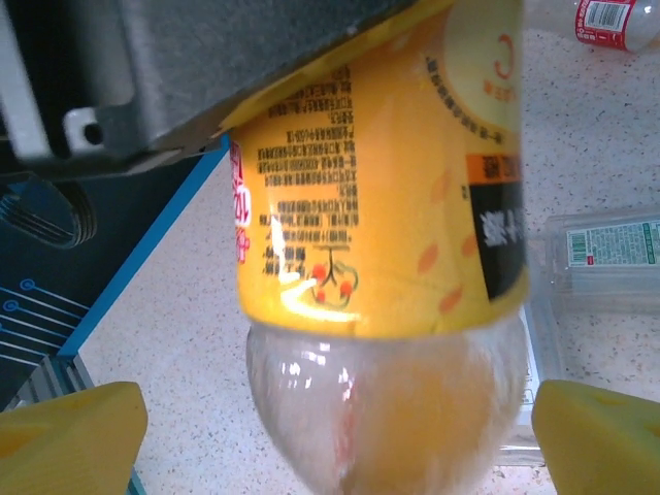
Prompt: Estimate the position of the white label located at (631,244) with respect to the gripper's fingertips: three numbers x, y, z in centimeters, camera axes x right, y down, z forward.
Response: (17.3, -3.8, 13.8)

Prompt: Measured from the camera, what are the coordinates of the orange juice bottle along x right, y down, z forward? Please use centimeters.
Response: (0.8, -1.0, 6.6)

